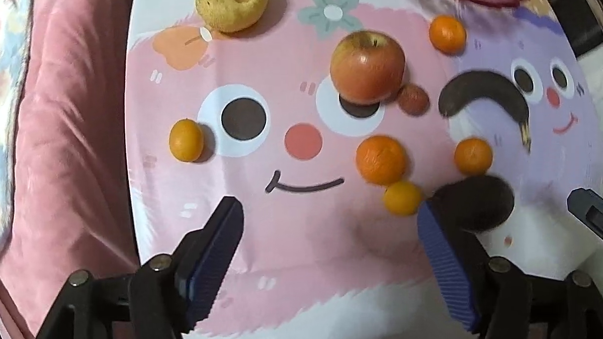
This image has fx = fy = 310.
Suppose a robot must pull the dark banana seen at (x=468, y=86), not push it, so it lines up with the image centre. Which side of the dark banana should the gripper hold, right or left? left
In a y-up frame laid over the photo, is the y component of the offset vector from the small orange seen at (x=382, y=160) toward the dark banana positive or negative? positive
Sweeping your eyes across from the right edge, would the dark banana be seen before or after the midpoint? before
